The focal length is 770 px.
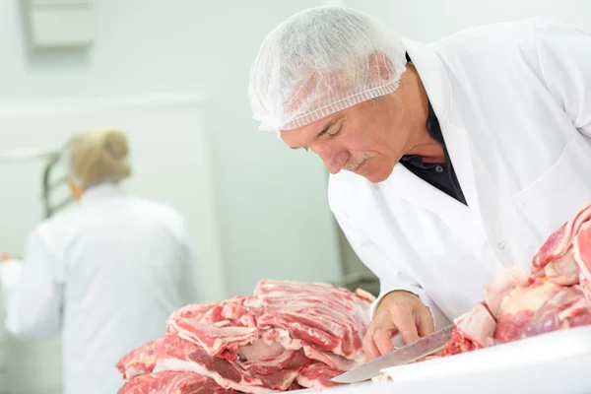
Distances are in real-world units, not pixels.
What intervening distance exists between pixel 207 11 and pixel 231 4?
0.13 m

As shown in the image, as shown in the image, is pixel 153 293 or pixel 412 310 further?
pixel 153 293

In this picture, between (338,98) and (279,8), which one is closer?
(338,98)

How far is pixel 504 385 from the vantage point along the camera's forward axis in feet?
2.36

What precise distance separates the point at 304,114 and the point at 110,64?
2739 mm

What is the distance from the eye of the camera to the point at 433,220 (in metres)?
1.59

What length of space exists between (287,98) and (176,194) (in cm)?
253

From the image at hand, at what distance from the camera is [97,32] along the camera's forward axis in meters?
3.92

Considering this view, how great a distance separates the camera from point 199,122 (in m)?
3.92

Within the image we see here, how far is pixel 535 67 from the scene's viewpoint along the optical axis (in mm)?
1510

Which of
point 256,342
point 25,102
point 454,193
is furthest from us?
point 25,102

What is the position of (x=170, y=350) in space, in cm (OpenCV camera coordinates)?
(-21, 26, 129)

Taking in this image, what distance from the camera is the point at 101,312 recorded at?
2748mm

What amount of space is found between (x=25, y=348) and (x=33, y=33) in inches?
59.2

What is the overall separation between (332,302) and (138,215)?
1.48 metres

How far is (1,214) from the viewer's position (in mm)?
3578

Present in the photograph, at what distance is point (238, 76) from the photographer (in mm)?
4070

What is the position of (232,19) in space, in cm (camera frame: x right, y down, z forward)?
(-33, -93, 403)

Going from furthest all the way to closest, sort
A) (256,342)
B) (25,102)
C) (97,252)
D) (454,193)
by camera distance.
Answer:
(25,102) → (97,252) → (454,193) → (256,342)

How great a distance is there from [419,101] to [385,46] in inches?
5.7

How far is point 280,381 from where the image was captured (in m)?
1.28

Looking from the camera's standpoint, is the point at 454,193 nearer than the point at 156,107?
Yes

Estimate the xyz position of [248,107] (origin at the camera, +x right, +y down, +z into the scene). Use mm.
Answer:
(-244, -466, 4031)
